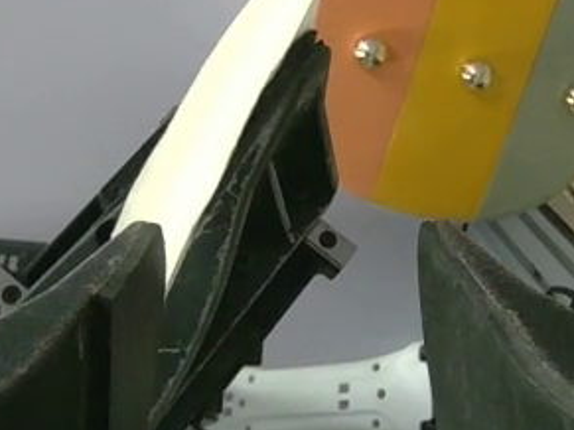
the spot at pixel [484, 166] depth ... 593mm.
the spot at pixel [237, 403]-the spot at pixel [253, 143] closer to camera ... The spot at pixel [253, 143].
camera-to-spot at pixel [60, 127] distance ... 714mm.
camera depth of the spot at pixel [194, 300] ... 244mm.
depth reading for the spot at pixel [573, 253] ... 658mm.
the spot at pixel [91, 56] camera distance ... 690mm.
